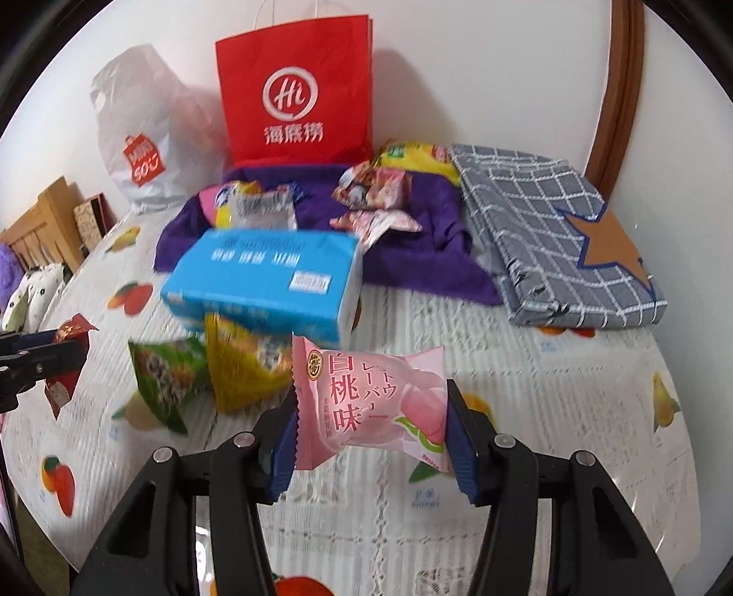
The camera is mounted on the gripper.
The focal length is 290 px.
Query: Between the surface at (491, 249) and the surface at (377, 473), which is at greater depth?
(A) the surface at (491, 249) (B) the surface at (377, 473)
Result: A
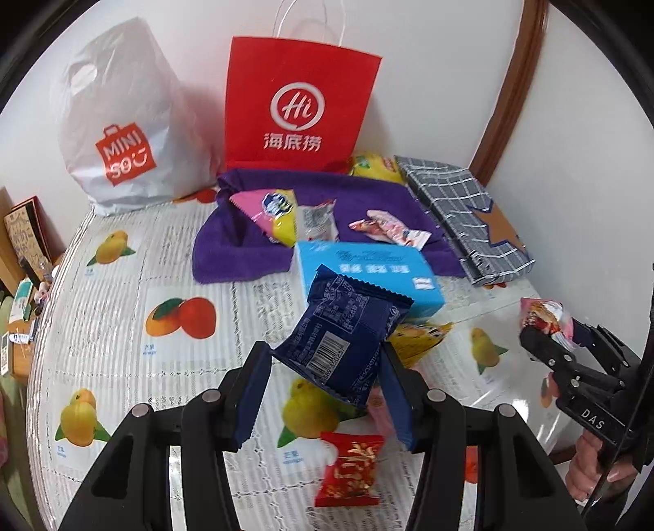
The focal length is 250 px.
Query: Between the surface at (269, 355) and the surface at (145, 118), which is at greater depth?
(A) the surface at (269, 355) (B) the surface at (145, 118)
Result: B
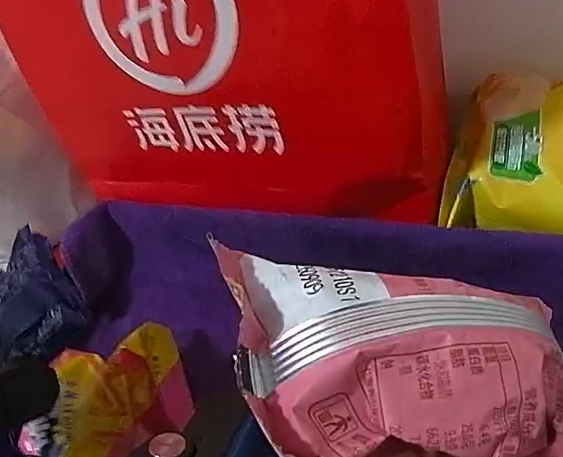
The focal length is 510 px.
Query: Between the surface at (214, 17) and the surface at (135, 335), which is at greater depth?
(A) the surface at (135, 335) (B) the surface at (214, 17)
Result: A
